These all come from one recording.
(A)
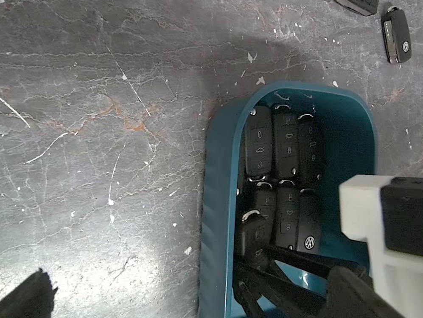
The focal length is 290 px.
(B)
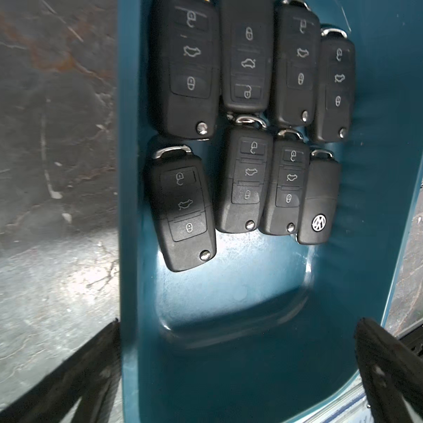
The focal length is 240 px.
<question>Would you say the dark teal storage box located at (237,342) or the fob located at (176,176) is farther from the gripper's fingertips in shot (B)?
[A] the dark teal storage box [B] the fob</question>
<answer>A</answer>
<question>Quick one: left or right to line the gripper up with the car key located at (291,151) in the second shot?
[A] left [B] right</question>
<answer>B</answer>
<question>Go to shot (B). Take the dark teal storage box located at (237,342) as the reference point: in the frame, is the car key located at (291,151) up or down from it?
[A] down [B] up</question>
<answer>B</answer>
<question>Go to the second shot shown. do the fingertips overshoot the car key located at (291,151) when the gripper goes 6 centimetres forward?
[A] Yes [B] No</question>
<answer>B</answer>
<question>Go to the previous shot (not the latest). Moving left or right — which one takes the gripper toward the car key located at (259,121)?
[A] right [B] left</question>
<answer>A</answer>
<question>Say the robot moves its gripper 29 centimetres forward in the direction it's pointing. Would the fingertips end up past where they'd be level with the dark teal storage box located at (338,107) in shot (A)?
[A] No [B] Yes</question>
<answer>B</answer>
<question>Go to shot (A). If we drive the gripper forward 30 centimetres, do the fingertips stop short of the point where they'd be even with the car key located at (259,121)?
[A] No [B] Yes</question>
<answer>A</answer>
